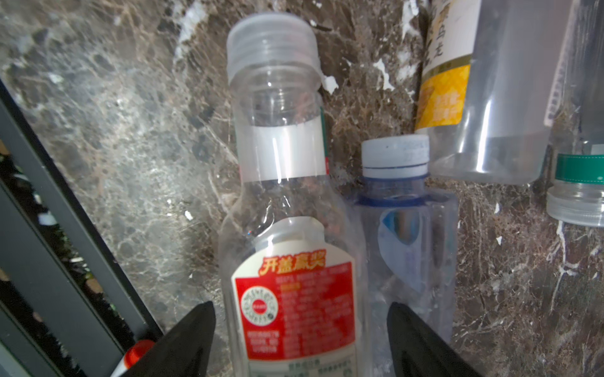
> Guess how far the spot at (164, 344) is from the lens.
0.068 m
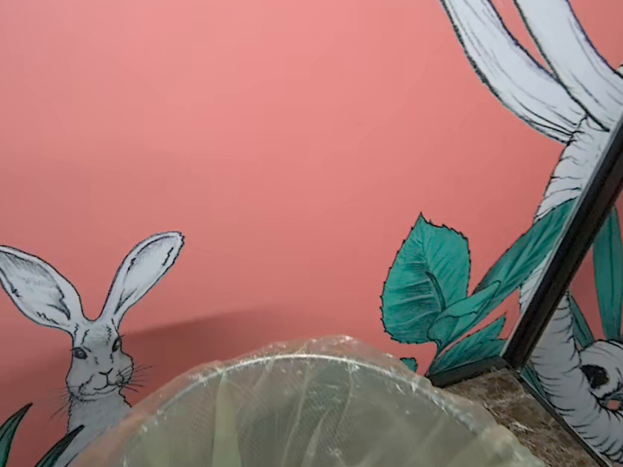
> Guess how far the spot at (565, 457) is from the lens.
0.688 m
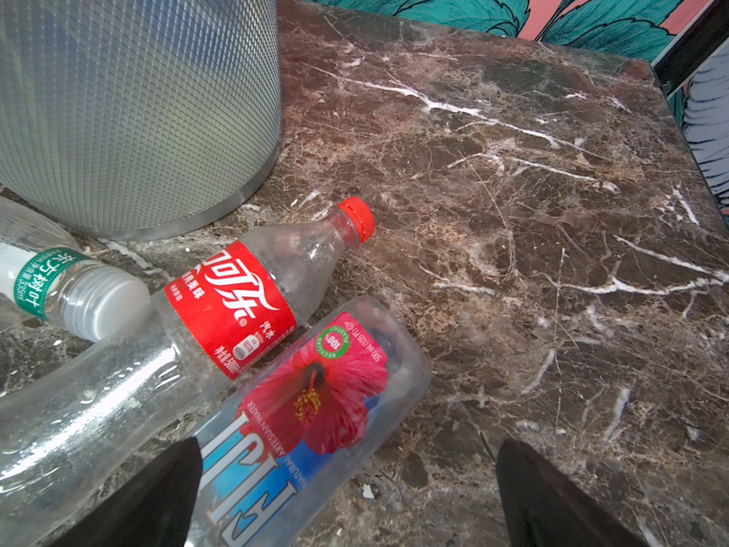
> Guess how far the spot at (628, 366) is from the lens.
0.234 m
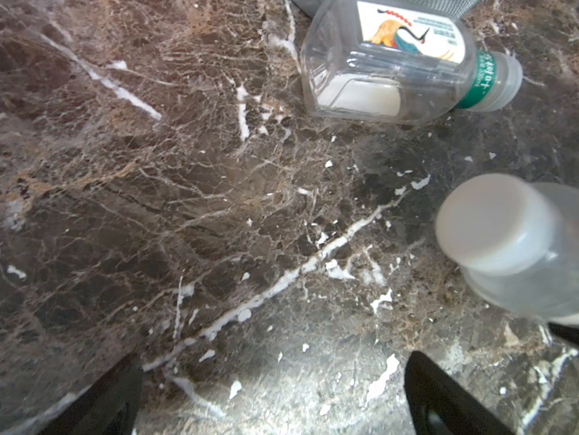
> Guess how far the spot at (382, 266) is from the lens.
0.200 m
